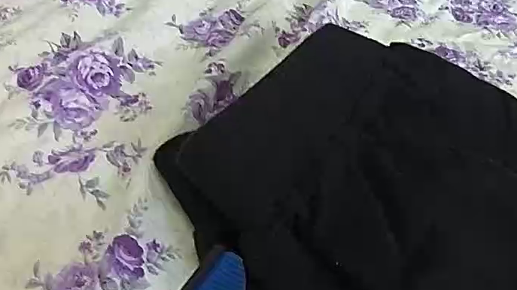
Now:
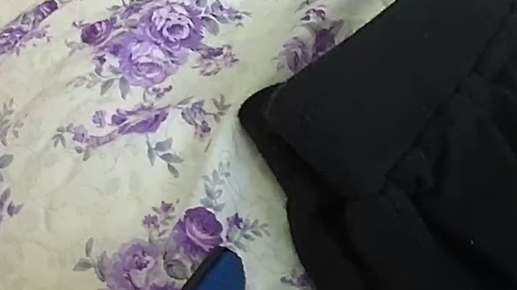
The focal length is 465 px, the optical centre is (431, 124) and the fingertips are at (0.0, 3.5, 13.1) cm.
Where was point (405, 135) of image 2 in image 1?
[287, 177]
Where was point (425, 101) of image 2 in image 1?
[304, 148]
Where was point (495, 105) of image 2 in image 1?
[362, 151]
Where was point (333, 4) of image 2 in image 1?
[232, 57]
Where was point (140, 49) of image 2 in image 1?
[68, 95]
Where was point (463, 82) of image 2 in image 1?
[337, 130]
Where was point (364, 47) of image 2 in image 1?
[255, 104]
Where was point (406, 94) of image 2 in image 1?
[288, 143]
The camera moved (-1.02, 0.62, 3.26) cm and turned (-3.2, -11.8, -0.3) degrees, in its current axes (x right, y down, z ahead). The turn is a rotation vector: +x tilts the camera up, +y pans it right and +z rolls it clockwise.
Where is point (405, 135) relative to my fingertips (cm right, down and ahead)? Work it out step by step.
Match in image 1: (287, 177)
Lens distortion: too large to triangulate
Estimated depth ≈ 12.7 cm
Right of the camera = (x - centre x) * depth / focal length = (405 - 431) * 12.7 / 465 = -0.7 cm
Down from the camera = (y - centre y) * depth / focal length = (135 - 124) * 12.7 / 465 = 0.3 cm
From the fingertips = (right, down, depth) - fingertips = (-0.7, 0.3, 12.7) - (0.0, 3.5, 13.1) = (-0.7, -3.2, -0.4) cm
Between the fingers? no
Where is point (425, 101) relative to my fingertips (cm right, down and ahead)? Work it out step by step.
Match in image 1: (304, 148)
Lens distortion: too large to triangulate
Estimated depth ≈ 13.6 cm
Right of the camera = (x - centre x) * depth / focal length = (425 - 431) * 13.6 / 465 = -0.2 cm
Down from the camera = (y - centre y) * depth / focal length = (101 - 124) * 13.6 / 465 = -0.7 cm
From the fingertips = (right, down, depth) - fingertips = (-0.2, -0.7, 13.6) - (0.0, 3.5, 13.1) = (-0.2, -4.2, 0.5) cm
Between the fingers? no
